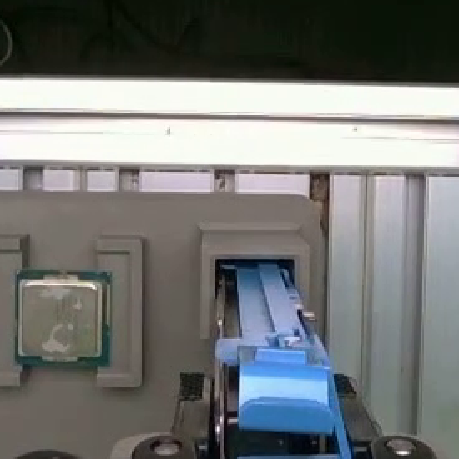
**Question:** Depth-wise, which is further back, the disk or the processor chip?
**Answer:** the processor chip

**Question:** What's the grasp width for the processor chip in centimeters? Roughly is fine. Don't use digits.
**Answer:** four centimetres

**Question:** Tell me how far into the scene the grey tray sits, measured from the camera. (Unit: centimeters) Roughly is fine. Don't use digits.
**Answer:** twenty-seven centimetres

